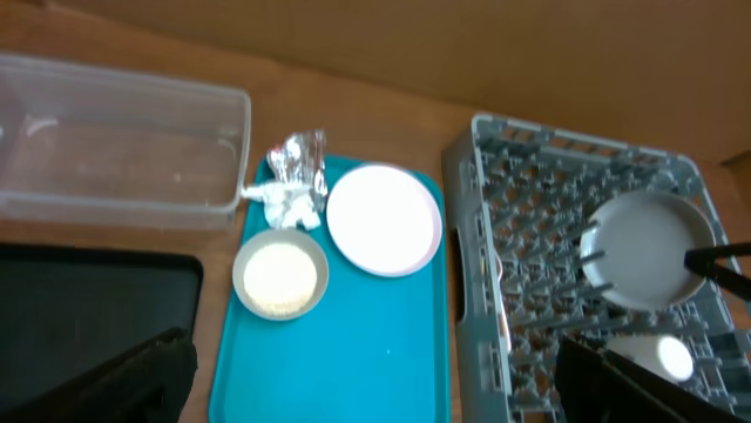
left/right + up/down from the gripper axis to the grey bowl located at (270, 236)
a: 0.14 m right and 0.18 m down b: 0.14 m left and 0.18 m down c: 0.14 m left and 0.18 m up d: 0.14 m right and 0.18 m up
b
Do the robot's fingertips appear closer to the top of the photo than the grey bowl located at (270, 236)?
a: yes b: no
b
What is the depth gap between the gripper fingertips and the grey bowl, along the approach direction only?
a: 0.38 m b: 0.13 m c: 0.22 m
a
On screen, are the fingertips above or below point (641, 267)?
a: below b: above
a
